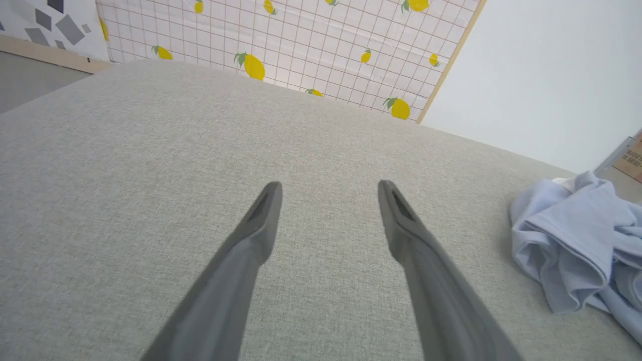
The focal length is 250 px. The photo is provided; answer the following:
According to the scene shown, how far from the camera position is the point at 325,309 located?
168mm

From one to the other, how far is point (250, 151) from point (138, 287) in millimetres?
152

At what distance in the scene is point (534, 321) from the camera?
198 mm

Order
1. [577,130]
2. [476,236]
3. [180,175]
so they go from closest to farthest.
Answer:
[180,175] → [476,236] → [577,130]

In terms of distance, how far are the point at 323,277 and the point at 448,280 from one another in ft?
0.442

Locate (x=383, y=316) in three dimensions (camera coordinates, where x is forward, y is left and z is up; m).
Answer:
(0.174, -0.045, -0.104)

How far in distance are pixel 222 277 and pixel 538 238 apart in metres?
0.270

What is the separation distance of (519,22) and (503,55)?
0.367 ft

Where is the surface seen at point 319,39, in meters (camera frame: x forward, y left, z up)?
(0.839, 0.004, 0.458)

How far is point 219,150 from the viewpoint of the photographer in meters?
0.253

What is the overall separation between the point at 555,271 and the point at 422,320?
24.6 cm

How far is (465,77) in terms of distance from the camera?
93.0 cm

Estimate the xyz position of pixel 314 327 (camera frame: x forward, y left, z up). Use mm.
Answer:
(159, 4, -102)

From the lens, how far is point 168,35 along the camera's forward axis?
856 mm

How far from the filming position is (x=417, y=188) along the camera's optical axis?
0.285m

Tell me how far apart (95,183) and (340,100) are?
0.867m

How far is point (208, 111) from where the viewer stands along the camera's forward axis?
0.304 m

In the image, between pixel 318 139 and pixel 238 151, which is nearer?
pixel 238 151

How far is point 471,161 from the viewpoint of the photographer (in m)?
0.386

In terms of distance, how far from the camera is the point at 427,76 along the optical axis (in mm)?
890

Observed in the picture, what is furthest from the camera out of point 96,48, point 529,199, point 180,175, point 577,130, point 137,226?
point 96,48

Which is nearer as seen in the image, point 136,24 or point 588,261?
point 588,261

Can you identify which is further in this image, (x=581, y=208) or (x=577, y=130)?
(x=577, y=130)
